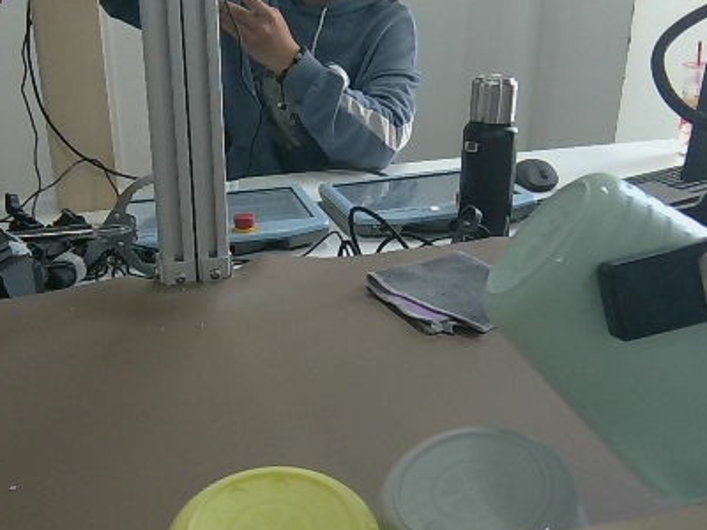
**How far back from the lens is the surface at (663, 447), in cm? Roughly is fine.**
25 centimeters

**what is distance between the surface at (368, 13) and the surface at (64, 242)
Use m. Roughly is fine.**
0.73 meters

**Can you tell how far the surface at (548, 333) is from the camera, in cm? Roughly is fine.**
25 centimeters

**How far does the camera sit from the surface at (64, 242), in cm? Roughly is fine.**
104 centimeters

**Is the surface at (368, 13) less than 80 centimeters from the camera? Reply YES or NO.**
NO

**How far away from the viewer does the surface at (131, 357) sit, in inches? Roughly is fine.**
25 inches

